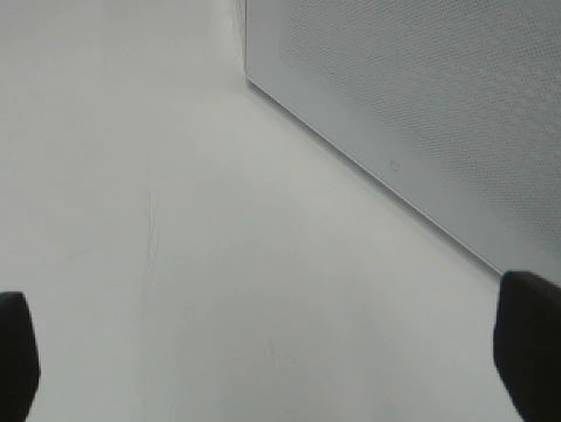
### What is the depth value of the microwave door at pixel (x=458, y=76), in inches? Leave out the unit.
13.5

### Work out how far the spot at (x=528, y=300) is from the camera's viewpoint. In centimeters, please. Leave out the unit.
11.0

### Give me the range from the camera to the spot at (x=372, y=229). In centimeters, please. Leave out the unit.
43.8

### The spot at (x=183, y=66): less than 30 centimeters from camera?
No

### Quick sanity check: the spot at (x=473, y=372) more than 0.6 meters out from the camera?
No

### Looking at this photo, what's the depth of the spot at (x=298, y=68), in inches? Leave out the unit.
18.1

